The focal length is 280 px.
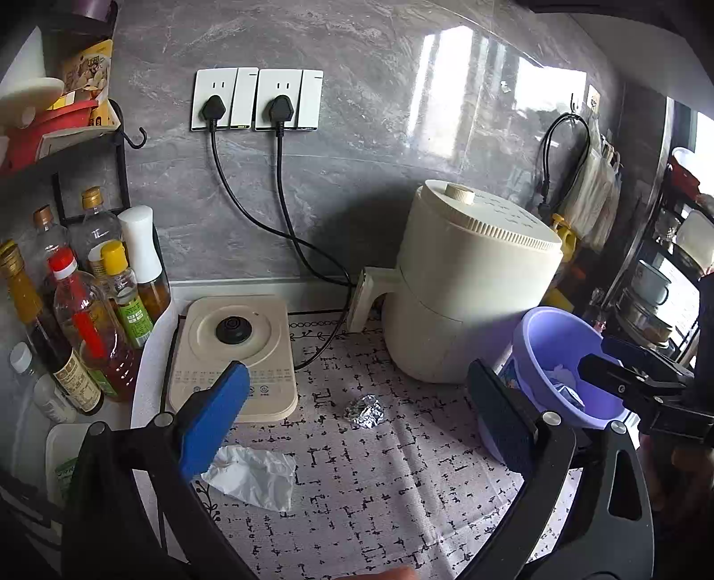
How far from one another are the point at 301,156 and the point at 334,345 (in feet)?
0.959

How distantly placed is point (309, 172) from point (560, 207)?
0.591 metres

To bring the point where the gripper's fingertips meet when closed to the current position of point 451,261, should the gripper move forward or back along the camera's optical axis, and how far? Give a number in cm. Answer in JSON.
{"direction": "forward", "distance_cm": 15.2}

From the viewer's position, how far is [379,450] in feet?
0.968

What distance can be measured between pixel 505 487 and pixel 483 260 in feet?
0.986

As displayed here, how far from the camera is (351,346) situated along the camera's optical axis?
0.434 metres

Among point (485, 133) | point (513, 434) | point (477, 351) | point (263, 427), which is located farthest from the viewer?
point (485, 133)

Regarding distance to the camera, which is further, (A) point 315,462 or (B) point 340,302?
(B) point 340,302

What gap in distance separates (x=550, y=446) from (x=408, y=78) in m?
0.441

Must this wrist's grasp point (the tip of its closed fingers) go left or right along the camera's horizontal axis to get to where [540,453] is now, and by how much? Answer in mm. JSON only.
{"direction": "right", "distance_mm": 52}

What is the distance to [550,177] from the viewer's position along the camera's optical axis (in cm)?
48.3

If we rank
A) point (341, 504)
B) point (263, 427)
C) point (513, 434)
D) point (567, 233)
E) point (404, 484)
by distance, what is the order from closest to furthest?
point (513, 434), point (341, 504), point (404, 484), point (263, 427), point (567, 233)

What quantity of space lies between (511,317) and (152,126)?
1.792ft

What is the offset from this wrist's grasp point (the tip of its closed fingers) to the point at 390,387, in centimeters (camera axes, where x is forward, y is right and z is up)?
(24.6, 5.0, -11.2)

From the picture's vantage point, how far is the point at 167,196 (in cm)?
32.1

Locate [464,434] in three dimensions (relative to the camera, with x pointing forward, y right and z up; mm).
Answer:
(322, 151, -207)

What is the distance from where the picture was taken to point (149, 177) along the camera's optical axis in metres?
0.294

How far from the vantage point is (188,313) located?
386 millimetres

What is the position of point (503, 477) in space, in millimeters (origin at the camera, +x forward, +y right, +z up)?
(263, 198, -258)

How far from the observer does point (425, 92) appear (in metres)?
0.334

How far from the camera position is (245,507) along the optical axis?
0.205m

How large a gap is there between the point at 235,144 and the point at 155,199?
0.150 meters

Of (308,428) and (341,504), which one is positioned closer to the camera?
(341,504)

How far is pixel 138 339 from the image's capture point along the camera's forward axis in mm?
300

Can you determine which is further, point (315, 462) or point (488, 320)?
point (488, 320)

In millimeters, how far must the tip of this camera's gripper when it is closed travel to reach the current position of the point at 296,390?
226

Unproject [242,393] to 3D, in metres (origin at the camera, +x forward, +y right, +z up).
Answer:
(0.101, -0.047, -0.045)
